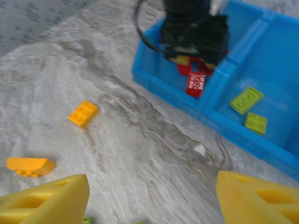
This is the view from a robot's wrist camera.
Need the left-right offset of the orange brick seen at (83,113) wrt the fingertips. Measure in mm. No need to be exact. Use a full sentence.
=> To line the gripper up with the orange brick seen at (83,113), it needs to move 123 millimetres to the left.
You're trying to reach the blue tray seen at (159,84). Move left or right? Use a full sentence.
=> To bring the tool in line with the blue tray seen at (159,84), nudge it right.
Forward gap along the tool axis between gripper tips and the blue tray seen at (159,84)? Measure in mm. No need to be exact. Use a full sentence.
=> The axial distance from the jaws to the blue tray seen at (159,84) is 243 millimetres.
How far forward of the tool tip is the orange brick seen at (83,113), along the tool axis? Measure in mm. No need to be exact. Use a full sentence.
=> The forward distance from the fingertips along the tool axis to the orange brick seen at (83,113) is 233 millimetres.
